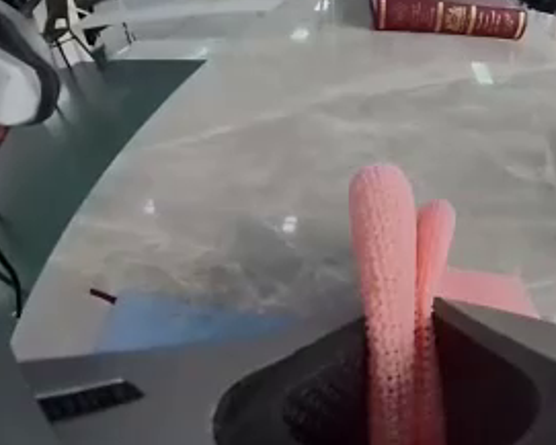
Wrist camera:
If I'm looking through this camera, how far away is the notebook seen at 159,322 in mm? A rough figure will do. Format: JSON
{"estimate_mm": 161}

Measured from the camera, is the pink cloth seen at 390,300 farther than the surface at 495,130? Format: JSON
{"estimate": false}

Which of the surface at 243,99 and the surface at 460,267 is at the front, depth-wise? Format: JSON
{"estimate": "surface at 460,267"}

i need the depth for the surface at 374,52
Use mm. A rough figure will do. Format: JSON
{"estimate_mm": 306}

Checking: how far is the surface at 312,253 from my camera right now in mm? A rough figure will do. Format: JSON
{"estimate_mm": 173}

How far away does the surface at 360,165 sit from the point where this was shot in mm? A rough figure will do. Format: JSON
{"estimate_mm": 203}

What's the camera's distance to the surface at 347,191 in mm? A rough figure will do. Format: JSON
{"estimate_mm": 192}

